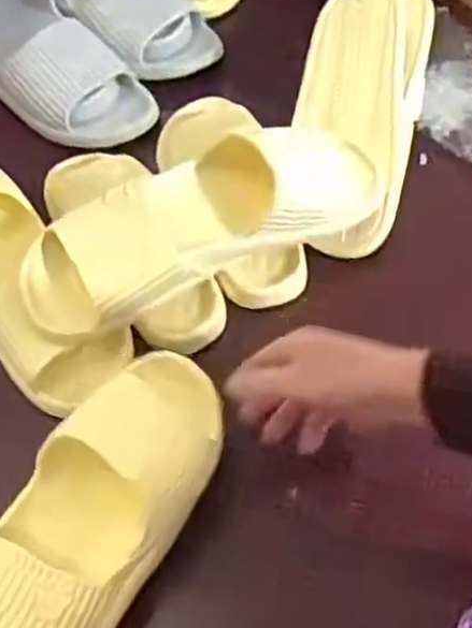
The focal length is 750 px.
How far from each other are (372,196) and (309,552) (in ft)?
0.979

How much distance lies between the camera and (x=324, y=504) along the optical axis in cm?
57.8

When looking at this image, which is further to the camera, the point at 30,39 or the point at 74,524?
the point at 30,39

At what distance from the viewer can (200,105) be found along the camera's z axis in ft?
2.508

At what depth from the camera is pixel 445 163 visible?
0.737m

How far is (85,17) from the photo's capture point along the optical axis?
827 millimetres

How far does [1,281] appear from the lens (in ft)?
2.060

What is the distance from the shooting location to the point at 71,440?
481 mm

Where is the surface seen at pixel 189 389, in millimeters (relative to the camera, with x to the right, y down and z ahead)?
(-34, 55, 549)

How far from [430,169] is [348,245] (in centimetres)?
13.6

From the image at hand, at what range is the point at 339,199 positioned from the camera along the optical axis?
634 mm

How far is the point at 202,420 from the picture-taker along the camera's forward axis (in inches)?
21.17

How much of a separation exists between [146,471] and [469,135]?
46.9 centimetres

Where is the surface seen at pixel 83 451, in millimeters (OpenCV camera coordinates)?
(-99, 89, 483)

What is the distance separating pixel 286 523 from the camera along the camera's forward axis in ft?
1.895

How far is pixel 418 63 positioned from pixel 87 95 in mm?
332

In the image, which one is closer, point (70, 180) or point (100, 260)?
point (100, 260)

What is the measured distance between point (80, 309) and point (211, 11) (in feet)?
1.596

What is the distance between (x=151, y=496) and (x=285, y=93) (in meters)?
0.557

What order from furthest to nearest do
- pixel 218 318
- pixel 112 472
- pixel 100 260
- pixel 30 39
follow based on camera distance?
pixel 30 39 > pixel 218 318 > pixel 100 260 > pixel 112 472

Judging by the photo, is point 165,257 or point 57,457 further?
point 165,257

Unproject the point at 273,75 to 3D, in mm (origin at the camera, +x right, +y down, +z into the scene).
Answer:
(44, -278, 905)

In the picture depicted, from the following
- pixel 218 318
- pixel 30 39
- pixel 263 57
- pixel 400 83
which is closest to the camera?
pixel 218 318
